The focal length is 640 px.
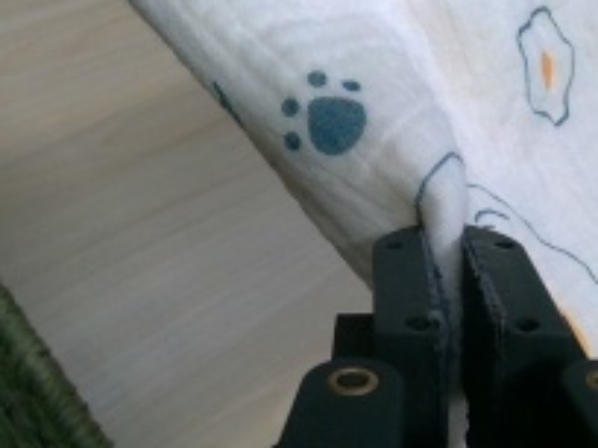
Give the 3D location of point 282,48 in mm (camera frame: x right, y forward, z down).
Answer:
(-2, 110, -30)

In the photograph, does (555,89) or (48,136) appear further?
(48,136)

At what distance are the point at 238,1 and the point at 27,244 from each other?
9.34 inches

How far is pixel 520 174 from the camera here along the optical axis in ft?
0.473

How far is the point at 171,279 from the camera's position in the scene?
1.042 feet

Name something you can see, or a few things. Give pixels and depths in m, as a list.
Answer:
- cloth (470, 21): 0.139 m

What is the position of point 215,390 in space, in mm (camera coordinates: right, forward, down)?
(-37, 292, 75)

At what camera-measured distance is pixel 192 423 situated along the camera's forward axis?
282 millimetres

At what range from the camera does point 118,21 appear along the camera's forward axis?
402 mm

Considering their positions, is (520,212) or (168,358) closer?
(520,212)

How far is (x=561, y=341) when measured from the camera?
7.4 centimetres

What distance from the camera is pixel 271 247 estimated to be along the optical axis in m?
0.338

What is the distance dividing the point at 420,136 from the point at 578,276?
0.064m

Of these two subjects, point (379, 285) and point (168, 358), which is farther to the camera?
point (168, 358)

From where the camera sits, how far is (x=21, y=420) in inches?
10.46

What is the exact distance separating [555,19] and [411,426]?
12.0cm

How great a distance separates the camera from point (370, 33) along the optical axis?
0.384 ft

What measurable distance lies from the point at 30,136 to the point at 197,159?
0.271 feet
